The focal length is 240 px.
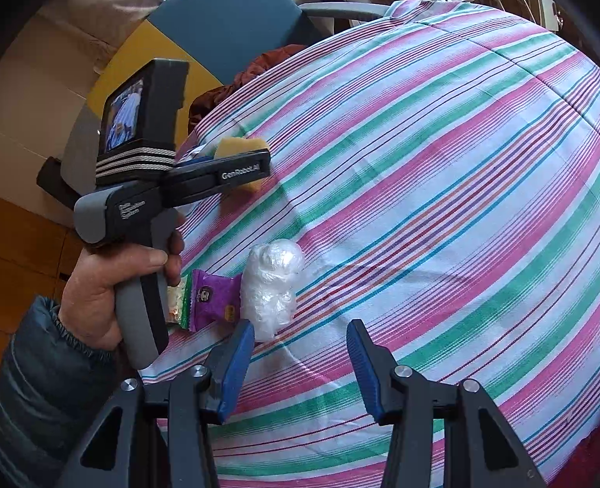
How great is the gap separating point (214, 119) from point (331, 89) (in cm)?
18.5

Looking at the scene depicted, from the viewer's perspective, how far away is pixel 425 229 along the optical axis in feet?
0.49

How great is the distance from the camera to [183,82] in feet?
0.38

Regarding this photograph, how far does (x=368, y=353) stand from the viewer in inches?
3.39

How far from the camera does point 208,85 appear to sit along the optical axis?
0.63 metres

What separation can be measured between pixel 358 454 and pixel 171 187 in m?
0.21

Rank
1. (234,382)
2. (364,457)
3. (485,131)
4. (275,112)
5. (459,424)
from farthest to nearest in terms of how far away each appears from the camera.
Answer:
(275,112) > (485,131) > (364,457) > (234,382) > (459,424)

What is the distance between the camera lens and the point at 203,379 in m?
0.07

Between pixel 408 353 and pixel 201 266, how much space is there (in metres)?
0.22

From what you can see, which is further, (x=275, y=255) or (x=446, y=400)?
(x=275, y=255)

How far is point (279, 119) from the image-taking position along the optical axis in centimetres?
27.3

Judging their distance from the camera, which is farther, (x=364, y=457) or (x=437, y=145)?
(x=437, y=145)

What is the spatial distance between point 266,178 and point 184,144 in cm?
24.0

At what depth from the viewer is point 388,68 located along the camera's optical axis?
21.5cm

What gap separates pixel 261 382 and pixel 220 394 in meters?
0.12

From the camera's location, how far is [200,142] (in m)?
0.33

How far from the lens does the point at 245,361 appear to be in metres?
0.10

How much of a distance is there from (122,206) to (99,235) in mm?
19

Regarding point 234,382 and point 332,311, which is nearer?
point 234,382

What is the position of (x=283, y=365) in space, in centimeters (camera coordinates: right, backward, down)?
(-1.3, -16.7, 9.3)

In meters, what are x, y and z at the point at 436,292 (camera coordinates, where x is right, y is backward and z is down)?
(0.086, -0.131, 0.029)

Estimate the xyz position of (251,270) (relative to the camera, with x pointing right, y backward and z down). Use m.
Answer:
(-0.034, -0.167, 0.019)

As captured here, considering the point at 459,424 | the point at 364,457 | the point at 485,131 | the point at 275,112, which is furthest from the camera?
the point at 275,112
